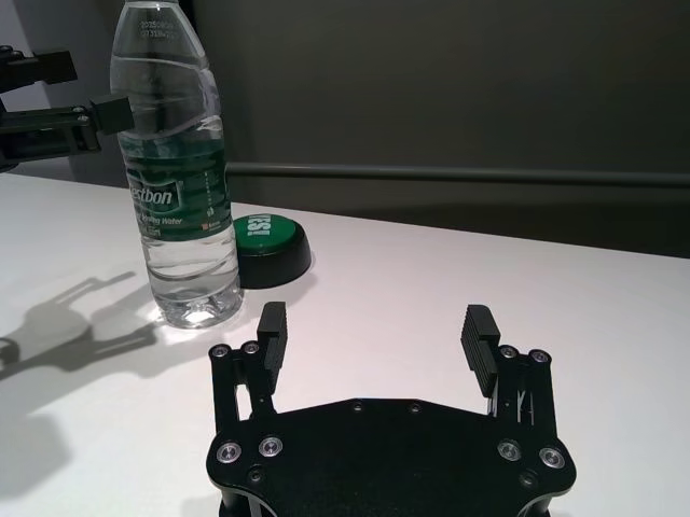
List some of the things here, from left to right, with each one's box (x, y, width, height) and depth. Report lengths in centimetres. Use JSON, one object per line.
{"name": "clear plastic water bottle", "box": [111, 0, 132, 327], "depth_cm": 24.8}
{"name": "green push button", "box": [235, 214, 61, 39], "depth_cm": 35.5}

